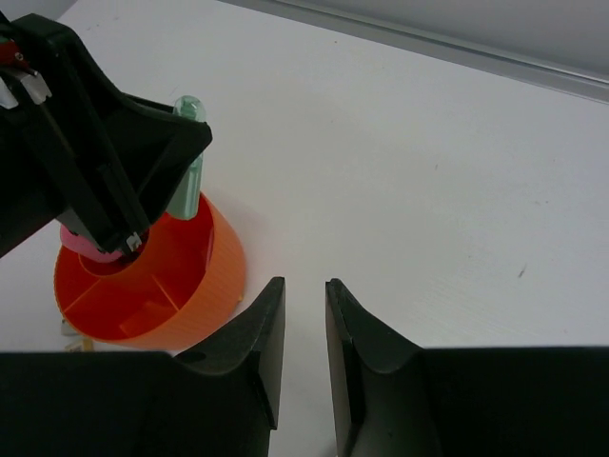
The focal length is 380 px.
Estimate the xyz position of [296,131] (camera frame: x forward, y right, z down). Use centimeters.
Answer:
(45.0, -1.8, -12.2)

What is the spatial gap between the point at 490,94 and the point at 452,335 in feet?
0.904

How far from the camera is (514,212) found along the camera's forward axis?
358mm

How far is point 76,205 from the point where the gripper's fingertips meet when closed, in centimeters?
9.9

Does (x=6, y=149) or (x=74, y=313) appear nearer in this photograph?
(x=6, y=149)

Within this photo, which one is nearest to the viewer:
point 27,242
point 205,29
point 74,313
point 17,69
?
point 17,69

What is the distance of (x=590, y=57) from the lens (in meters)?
0.427

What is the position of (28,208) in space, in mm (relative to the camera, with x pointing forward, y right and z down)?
(143, -109, -10)

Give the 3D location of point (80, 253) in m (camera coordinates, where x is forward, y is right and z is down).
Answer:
(0.264, -0.165, 0.015)

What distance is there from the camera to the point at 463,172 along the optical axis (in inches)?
15.16

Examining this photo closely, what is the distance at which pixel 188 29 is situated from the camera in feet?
1.890

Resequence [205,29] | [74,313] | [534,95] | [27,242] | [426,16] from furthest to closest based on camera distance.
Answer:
[205,29]
[426,16]
[27,242]
[534,95]
[74,313]

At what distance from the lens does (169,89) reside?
52.6cm

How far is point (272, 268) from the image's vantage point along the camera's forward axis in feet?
1.253

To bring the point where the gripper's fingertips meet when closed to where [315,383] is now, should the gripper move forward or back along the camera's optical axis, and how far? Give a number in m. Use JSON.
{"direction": "forward", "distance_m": 0.179}

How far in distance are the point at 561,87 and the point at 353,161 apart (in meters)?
0.246

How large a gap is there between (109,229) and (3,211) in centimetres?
4.2

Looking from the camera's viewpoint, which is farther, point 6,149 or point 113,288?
point 113,288

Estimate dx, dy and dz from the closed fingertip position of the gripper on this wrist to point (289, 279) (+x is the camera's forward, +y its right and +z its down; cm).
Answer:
(22.4, -1.9, 2.4)

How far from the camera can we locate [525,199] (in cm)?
36.1

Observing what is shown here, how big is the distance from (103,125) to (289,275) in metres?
0.245

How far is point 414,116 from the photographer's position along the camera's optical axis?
426 millimetres

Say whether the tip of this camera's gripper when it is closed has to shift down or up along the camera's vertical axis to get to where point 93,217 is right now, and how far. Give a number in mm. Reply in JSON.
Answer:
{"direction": "up", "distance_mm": 28}

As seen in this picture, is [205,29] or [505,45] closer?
[505,45]

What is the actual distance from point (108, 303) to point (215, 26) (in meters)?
0.447

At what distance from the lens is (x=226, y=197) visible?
42.9 cm

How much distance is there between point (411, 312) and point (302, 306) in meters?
0.102
